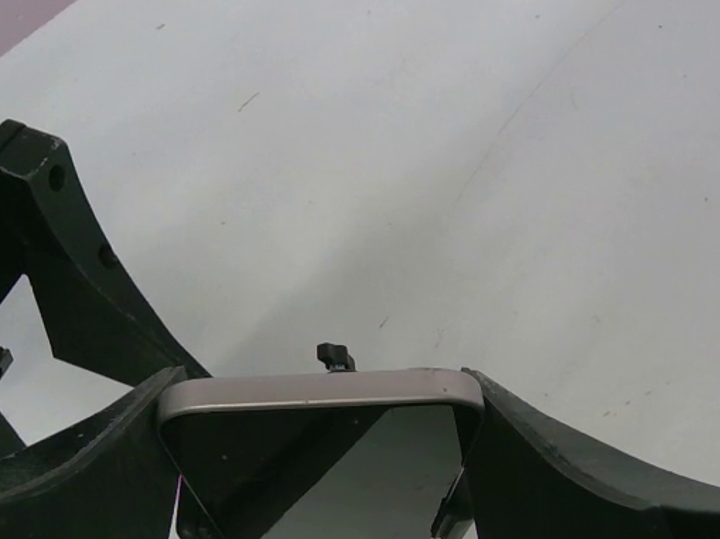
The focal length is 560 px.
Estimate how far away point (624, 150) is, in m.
0.424
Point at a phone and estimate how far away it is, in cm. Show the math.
Position in the image: (323, 474)
Endpoints: (184, 480), (461, 467)
Size in the image = √((461 − 184)² + (480 − 467)²) = 277 px
Physical size ≈ 7.0 cm
Distance = focal length × physical size / size in the image = 560 × 7.0 / 277 = 14.2 cm
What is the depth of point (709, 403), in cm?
34.8
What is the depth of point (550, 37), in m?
0.474
